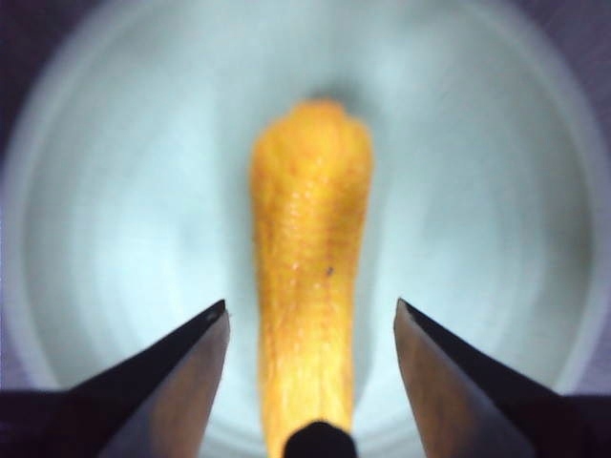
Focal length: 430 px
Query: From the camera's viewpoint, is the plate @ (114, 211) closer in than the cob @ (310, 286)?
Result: no
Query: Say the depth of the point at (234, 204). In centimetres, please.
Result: 16.7 centimetres
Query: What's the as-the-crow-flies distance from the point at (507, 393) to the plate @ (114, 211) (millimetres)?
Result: 141 millimetres
